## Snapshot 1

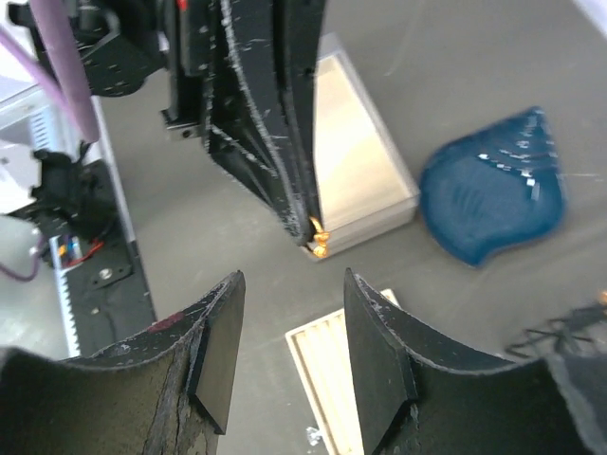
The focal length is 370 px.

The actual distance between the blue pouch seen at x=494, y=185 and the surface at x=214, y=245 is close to 36.9 centimeters.
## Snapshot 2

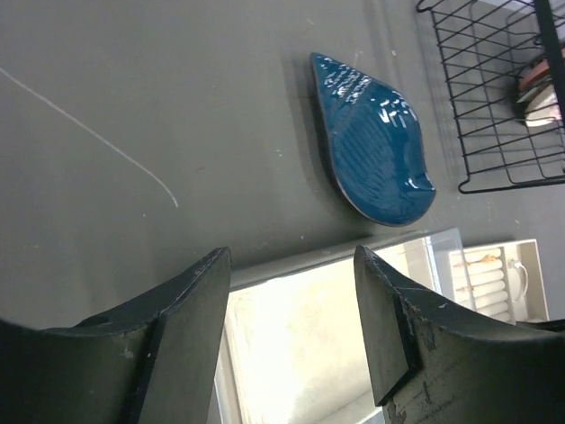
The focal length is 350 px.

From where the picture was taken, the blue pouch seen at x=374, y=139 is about 40.5 centimeters away.
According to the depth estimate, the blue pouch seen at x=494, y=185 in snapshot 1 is 45.1 centimeters from the camera.
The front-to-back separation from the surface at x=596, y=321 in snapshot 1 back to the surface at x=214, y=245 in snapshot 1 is 11.0 centimeters.
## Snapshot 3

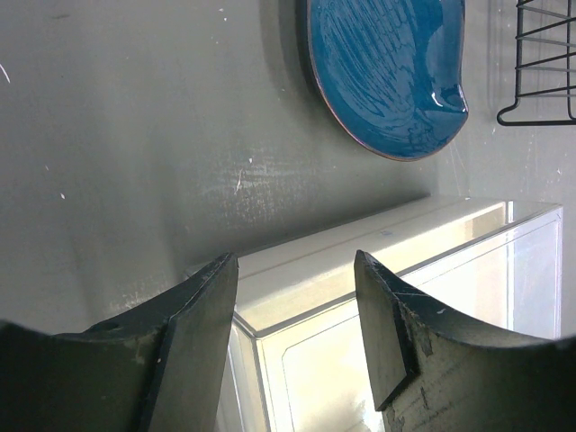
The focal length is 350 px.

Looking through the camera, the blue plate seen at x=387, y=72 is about 26.1 centimeters away.
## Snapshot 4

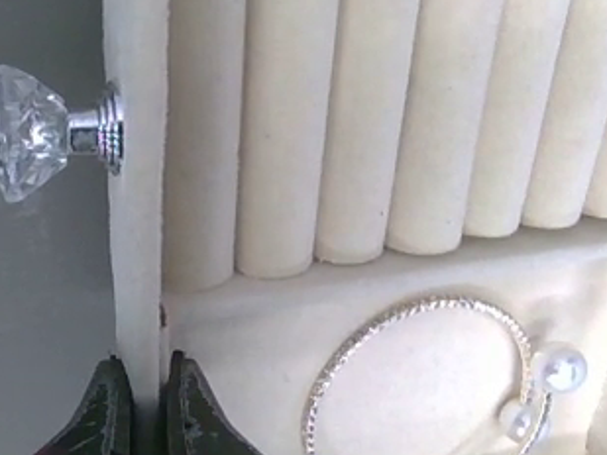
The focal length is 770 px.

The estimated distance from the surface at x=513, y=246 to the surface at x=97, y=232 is 11.4 centimeters.
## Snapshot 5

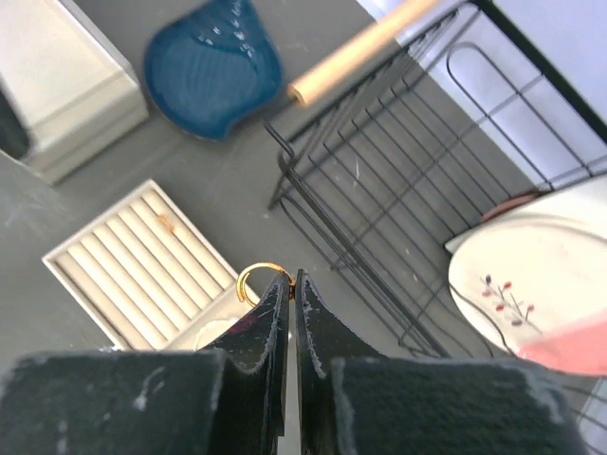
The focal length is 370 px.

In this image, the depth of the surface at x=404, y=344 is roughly 44.9 centimeters.
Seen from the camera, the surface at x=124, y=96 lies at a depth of 37.5 centimeters.
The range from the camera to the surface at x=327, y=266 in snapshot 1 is 47.4 centimeters.
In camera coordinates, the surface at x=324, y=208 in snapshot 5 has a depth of 46.5 centimeters.
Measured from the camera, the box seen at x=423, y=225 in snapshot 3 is 25.5 centimeters away.
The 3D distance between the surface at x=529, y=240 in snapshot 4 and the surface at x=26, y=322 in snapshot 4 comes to 14.3 centimeters.
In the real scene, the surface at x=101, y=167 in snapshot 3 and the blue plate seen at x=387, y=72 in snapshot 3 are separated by 20.5 centimeters, point to point.
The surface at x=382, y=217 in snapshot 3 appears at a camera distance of 27.7 centimeters.
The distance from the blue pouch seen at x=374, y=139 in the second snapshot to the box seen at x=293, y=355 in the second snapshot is 25.4 centimeters.
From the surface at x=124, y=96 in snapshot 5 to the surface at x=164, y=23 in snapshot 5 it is 15.9 centimeters.
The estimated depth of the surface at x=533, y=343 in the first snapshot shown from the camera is 40.7 centimeters.
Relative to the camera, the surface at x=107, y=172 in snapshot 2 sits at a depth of 26.8 centimeters.
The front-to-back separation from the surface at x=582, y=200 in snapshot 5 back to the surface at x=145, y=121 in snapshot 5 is 11.5 centimeters.
